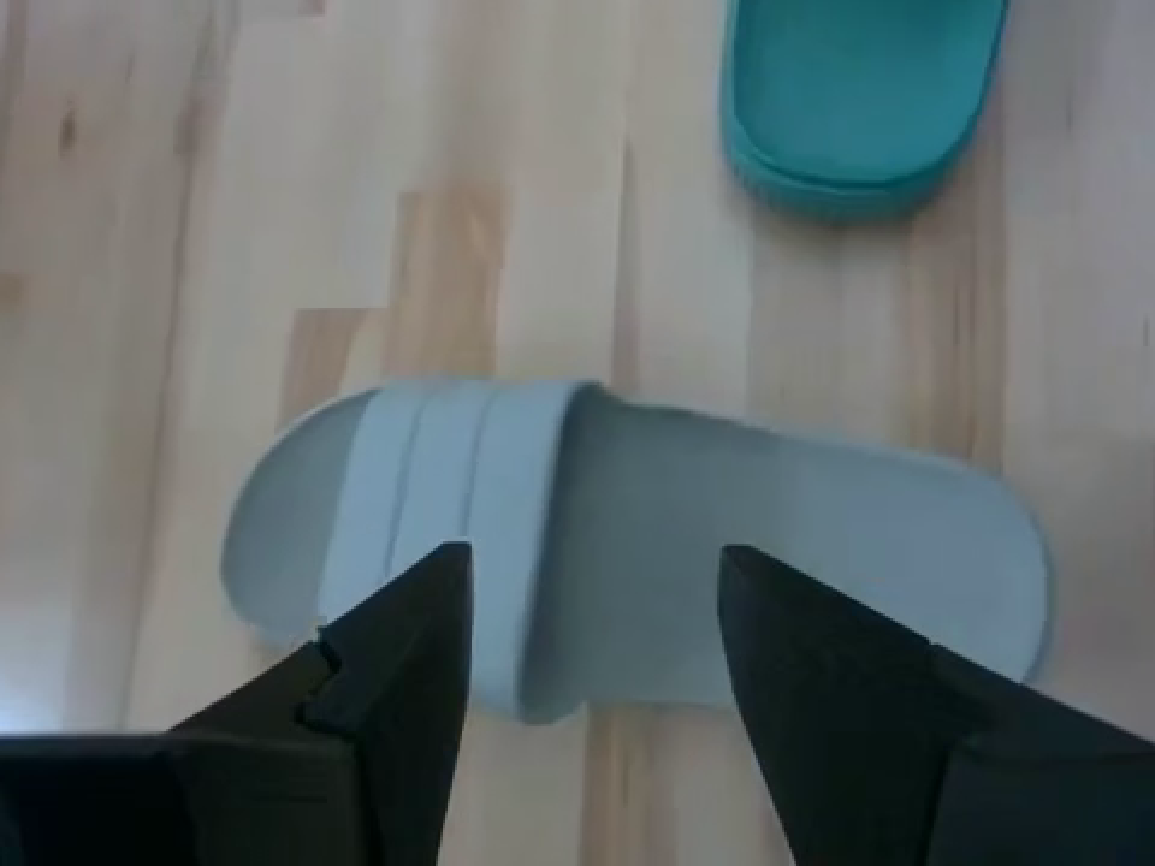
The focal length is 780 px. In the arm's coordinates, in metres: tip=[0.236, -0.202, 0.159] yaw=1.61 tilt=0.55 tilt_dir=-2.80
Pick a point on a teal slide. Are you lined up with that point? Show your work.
Teal slide: at (597, 489)
Spot straight below the gripper: (640, 575)
Gap right in the picture ~ -0.012 m
Gap up in the picture ~ 0.026 m
Picture right, in the arm's axes = (cos(yaw), sin(yaw)) = (cos(1.61), sin(1.61)) = (-0.039, 0.999)
Picture up, in the arm's axes = (-sin(yaw), cos(yaw)) = (-0.999, -0.039)
Move = gap right * picture right + gap up * picture up = -0.012 * (-0.039, 0.999) + 0.026 * (-0.999, -0.039) = (-0.026, -0.013) m
Target = tip + move = (0.236, -0.202) + (-0.026, -0.013) = (0.210, -0.215) m
Distance to move = sqrt((-0.026)**2 + (-0.013)**2) = 0.029 m
Lined up (within 0.02 m)? 0.029 >= 0.02, so no
